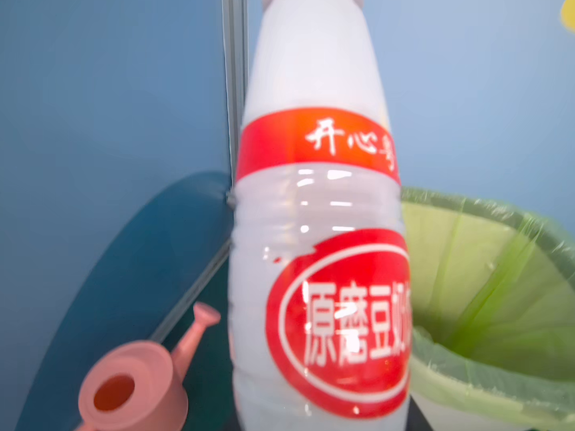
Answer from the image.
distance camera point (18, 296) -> From the lens, point (18, 296) is about 31.8 cm away.
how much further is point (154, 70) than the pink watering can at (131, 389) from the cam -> Compared with the pink watering can at (131, 389), point (154, 70) is farther from the lens by 7.9 cm.
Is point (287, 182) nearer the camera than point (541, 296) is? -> Yes
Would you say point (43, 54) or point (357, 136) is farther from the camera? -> Comparing how far point (43, 54) and point (357, 136) are from the camera, the farther is point (43, 54).
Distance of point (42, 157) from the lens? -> Seen from the camera, point (42, 157) lies at a depth of 30.9 cm.
